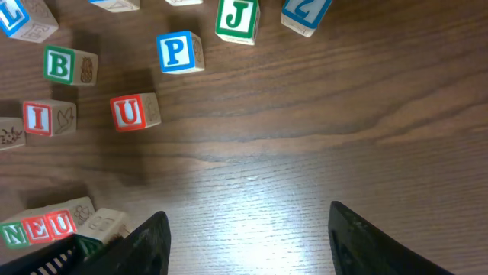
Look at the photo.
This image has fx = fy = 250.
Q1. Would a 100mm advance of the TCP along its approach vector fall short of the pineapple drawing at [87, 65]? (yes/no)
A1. Yes.

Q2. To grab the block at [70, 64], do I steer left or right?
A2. Left.

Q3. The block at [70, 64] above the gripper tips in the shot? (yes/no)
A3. Yes.

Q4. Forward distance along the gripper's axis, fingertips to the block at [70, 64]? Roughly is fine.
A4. 15cm.

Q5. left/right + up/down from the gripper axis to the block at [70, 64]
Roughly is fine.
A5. Left 15cm; up 4cm.

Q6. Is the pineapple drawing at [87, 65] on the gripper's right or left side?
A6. Left.

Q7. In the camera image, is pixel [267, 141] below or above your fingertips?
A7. Above.

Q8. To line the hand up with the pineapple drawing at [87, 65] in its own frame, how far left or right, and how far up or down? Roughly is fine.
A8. Left 15cm; up 4cm.

